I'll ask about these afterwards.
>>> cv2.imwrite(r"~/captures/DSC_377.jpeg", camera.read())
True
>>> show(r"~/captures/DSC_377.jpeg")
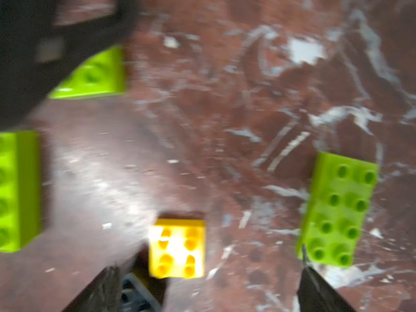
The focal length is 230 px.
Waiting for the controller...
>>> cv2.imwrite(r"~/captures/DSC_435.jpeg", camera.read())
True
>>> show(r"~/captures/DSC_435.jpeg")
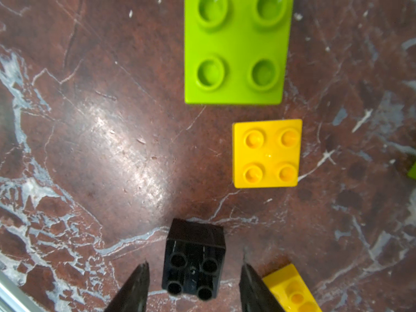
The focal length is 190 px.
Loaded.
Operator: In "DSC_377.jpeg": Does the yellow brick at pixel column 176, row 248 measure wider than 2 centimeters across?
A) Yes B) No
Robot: A
